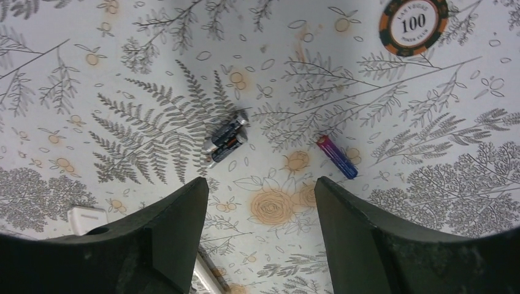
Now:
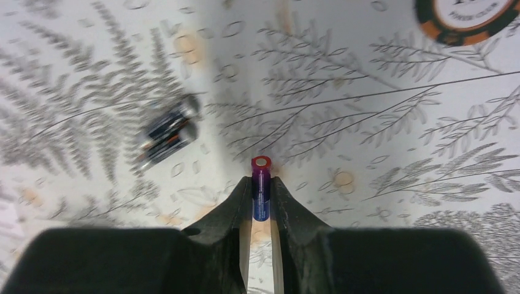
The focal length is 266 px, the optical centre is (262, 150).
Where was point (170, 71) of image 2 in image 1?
[227, 96]
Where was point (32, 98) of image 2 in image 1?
[127, 128]
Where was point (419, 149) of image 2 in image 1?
[400, 124]
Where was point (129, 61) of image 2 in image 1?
[198, 93]
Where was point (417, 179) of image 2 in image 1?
[403, 146]
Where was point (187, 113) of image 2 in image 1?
[242, 121]
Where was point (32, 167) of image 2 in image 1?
[122, 180]
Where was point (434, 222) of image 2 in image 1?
[421, 175]
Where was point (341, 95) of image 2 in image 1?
[342, 96]
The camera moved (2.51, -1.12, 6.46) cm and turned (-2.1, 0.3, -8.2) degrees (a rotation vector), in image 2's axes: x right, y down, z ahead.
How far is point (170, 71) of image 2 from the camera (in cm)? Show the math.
Same point in image 1: (227, 96)
Lens distortion: small
Corrected for the turn = (227, 96) rotated by (2.1, -0.3, 8.2) degrees = (234, 81)
Disparity in x = 234 - 170 = 64 px
Pixels from centre = 234 - 262 = -28 px
Depth = (focal length * move right - pixels from centre * move ahead) / disparity = (266 * 2.51 - (-28) * 6.46) / 64 = (667.66 - (-180.88)) / 64 = 848.54 / 64 = 13.3 cm
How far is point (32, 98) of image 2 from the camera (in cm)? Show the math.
Same point in image 1: (127, 128)
Lens distortion: small
Corrected for the turn = (127, 128) rotated by (2.1, -0.3, 8.2) degrees = (130, 99)
Disparity in x = 130 - 32 = 98 px
Pixels from centre = 130 - 262 = -132 px
Depth = (focal length * move right - pixels from centre * move ahead) / disparity = (266 * 2.51 - (-132) * 6.46) / 98 = (667.66 - (-852.72)) / 98 = 1520.38 / 98 = 15.5 cm
